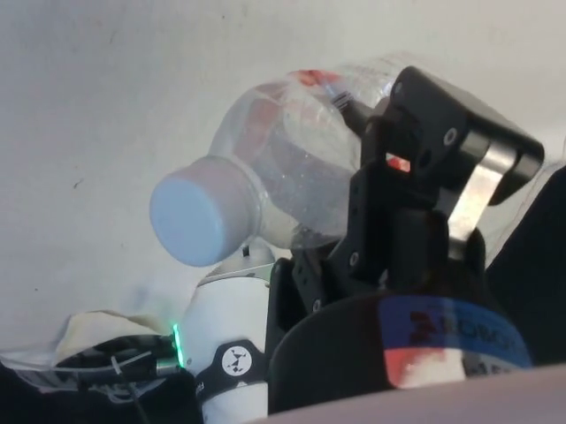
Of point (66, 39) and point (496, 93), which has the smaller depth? point (66, 39)
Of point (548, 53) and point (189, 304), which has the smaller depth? point (548, 53)
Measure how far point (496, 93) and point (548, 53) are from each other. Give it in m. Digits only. 0.058
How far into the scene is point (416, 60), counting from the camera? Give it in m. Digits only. 0.487
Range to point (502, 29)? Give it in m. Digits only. 0.480
